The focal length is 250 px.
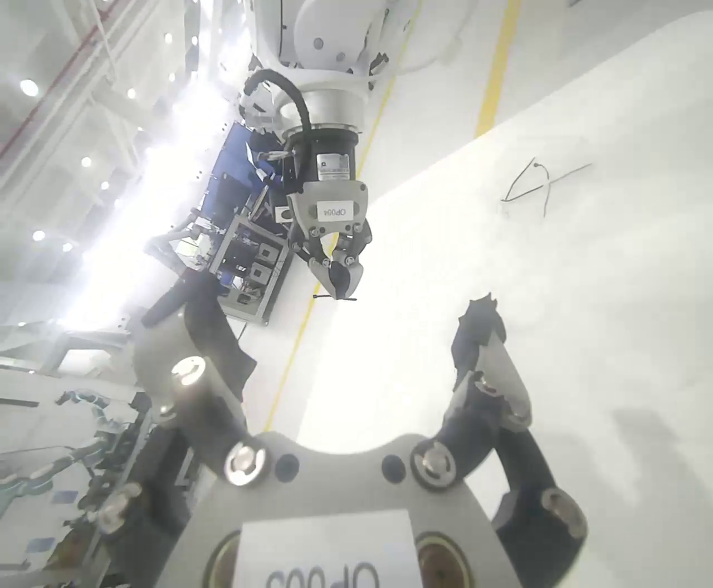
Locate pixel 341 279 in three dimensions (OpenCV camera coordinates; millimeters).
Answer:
(-2, -14, 260)

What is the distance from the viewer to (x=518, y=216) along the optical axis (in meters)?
0.352

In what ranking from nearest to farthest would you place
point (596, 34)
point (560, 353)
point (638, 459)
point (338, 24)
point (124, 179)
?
point (338, 24), point (638, 459), point (560, 353), point (596, 34), point (124, 179)

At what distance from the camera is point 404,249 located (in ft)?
1.754

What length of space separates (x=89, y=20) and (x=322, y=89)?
7.869 meters

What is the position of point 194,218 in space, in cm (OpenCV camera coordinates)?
(-208.8, -103.6, 350.2)

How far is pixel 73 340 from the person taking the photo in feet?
15.454

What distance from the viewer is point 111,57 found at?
4854 millimetres

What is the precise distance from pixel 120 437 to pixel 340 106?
4603mm

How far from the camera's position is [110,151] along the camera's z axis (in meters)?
5.749

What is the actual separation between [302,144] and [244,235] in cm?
349.0

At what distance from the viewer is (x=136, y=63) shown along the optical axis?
530.9cm

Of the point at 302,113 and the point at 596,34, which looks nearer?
the point at 302,113

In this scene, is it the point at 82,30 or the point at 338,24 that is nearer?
the point at 338,24

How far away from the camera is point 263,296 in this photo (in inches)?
133.63

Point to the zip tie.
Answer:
(335, 298)

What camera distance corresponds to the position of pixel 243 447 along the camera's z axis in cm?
6.2

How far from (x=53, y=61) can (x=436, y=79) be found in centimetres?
665.6
